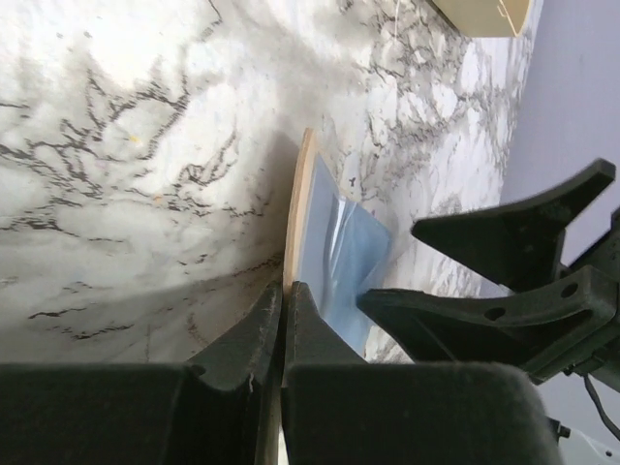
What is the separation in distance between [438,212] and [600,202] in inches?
17.82

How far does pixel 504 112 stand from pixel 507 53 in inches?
3.60

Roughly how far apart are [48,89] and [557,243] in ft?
0.858

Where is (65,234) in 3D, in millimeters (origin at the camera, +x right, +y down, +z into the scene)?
(-59, 1, 101)

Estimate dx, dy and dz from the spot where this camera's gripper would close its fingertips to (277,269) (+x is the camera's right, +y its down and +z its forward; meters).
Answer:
(-0.006, -0.004, 0.034)

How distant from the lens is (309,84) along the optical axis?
0.572 feet

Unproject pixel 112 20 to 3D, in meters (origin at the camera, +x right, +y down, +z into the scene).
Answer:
(-0.047, -0.051, 0.100)

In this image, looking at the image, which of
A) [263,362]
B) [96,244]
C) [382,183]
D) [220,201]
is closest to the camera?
[263,362]

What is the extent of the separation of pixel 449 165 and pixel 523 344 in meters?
0.237

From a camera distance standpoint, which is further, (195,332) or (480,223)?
(480,223)

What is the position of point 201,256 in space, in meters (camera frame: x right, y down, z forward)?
(-0.037, 0.008, 0.142)

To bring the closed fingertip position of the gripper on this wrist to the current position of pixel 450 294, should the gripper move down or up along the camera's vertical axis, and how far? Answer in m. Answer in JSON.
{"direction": "down", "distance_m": 0.056}

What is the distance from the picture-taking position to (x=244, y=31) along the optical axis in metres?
0.137

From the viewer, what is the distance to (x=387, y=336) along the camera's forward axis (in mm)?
336

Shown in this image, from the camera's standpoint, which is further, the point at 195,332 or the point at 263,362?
the point at 195,332

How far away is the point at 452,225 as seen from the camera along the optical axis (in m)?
0.279

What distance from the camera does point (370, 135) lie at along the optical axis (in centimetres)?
23.4

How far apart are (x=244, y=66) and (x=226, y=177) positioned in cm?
3.8

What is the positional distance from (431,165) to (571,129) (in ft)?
1.637

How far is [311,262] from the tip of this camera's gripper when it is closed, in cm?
2.0

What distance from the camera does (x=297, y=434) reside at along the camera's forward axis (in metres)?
0.030

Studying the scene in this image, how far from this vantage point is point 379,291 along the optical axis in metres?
0.235

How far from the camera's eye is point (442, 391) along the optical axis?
0.033 metres

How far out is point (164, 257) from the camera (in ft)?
0.419

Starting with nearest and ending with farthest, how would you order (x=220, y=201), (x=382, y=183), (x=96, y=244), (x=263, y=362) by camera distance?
(x=263, y=362) → (x=96, y=244) → (x=220, y=201) → (x=382, y=183)

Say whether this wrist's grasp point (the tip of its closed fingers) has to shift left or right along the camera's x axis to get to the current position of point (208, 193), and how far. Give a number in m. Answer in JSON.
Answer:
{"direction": "left", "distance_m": 0.025}

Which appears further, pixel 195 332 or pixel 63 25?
pixel 195 332
